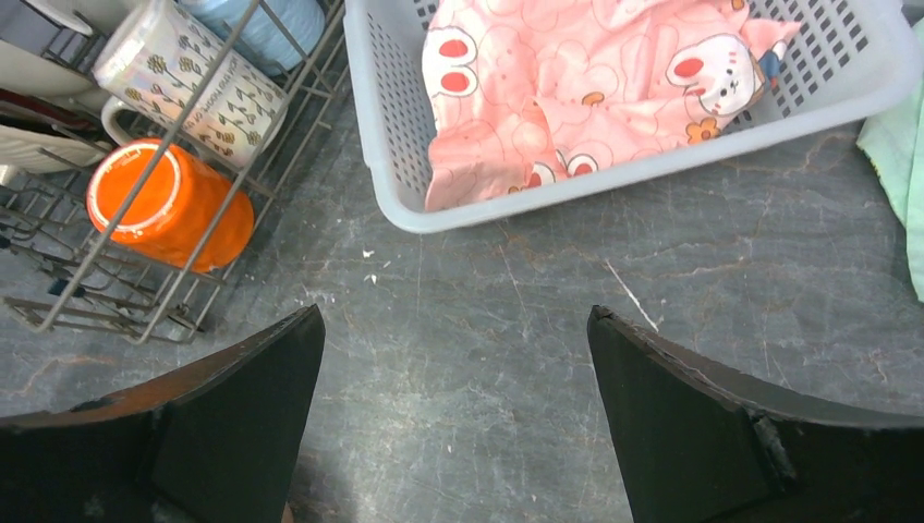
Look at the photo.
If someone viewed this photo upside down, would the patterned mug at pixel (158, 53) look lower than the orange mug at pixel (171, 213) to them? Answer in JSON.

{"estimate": "yes"}

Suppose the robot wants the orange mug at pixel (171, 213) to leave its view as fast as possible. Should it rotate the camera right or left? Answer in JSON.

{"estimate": "right"}

